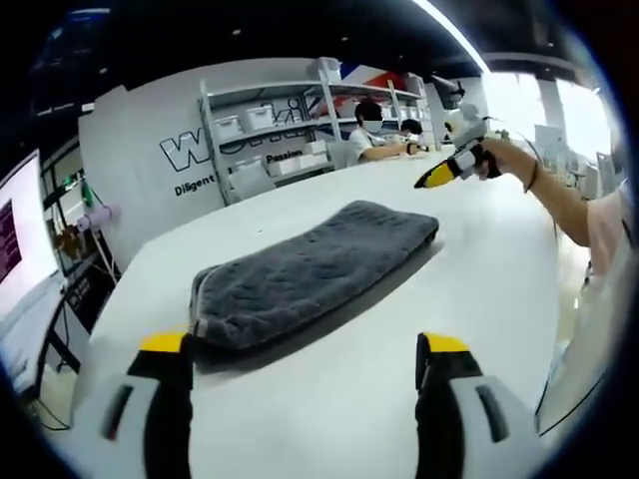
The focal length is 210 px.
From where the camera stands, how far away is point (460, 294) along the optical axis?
0.192 m

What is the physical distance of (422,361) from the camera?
8.4 centimetres

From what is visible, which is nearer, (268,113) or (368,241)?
(368,241)

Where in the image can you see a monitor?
(20,259)

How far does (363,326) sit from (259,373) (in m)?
0.114

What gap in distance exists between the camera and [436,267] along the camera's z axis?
248 mm

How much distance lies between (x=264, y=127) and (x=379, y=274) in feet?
7.135

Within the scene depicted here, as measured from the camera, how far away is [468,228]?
12.42 inches

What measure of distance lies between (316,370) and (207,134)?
8.886 feet

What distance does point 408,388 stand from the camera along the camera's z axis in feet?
0.401

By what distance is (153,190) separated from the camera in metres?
1.864

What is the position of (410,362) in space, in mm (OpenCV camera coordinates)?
(80, 104, 144)

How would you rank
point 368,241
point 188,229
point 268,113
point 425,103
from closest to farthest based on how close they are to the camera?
point 368,241
point 188,229
point 268,113
point 425,103

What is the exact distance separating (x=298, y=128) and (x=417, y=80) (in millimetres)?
3542

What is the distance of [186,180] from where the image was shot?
2.075 m

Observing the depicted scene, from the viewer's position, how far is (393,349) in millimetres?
162

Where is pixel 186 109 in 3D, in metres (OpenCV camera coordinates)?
(-1.592, -1.605, 1.825)

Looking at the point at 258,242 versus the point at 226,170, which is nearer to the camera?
the point at 258,242
